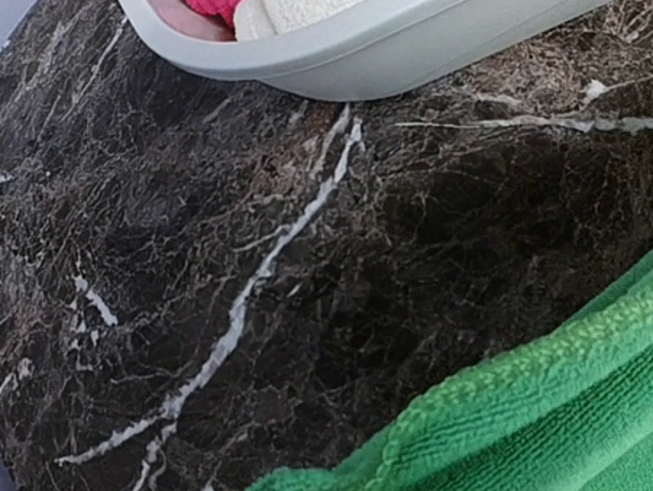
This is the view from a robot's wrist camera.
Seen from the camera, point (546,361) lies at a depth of 9.8 cm.
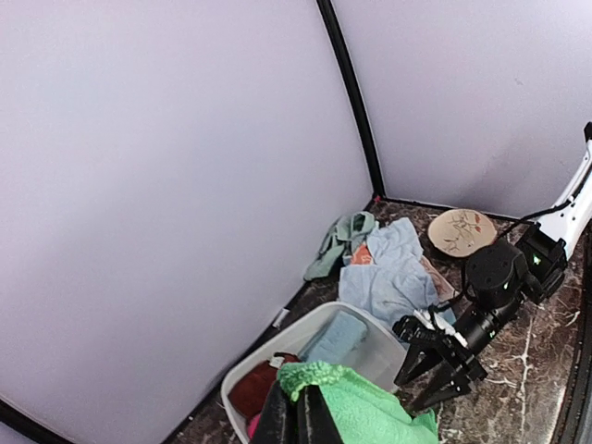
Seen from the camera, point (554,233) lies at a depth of 31.7 cm.
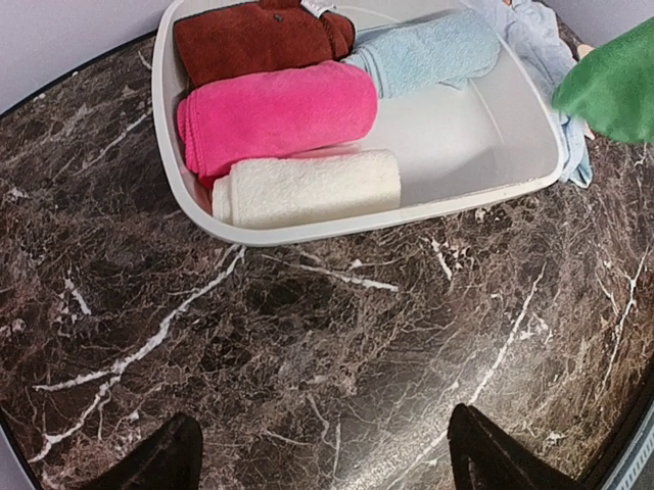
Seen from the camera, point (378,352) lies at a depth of 27.3 cm.
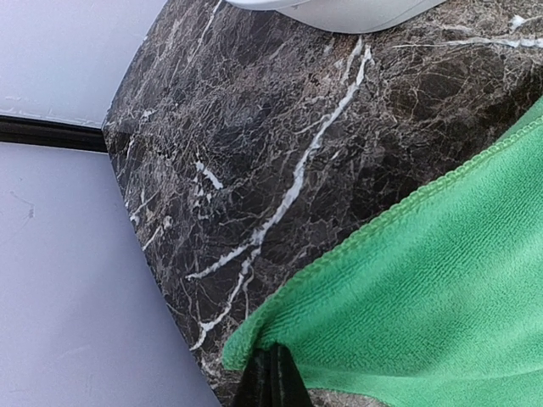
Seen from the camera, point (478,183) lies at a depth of 10.5 cm.
